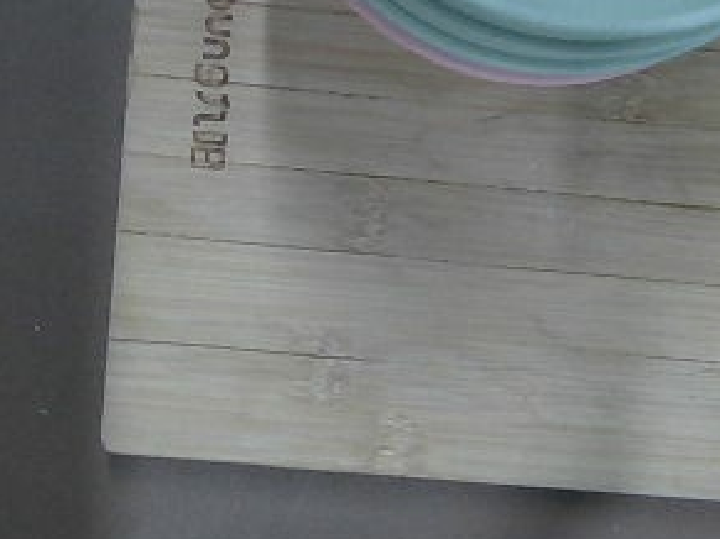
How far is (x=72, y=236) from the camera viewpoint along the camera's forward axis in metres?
0.34

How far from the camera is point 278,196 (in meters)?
0.32

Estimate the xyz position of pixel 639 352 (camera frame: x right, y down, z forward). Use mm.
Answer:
(81, 24, 332)

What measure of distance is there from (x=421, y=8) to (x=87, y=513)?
19.5 cm

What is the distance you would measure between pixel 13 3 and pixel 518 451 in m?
0.20

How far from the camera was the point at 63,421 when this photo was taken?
1.119 feet

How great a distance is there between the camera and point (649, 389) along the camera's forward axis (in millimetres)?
333

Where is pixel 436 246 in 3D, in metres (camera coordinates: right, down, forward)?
(0.022, -0.007, 0.327)

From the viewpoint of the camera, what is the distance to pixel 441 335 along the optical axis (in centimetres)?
32.9

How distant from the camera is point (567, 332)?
0.33 metres

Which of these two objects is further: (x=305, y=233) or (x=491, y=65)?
(x=305, y=233)

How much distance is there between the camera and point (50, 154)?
33.5 cm

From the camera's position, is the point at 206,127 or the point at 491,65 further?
the point at 206,127

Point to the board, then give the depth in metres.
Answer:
(548, 325), 0.330 metres

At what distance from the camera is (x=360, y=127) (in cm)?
32.3

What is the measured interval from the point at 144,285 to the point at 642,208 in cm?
14.4

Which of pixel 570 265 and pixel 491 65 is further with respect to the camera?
pixel 570 265

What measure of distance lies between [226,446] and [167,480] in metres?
0.03
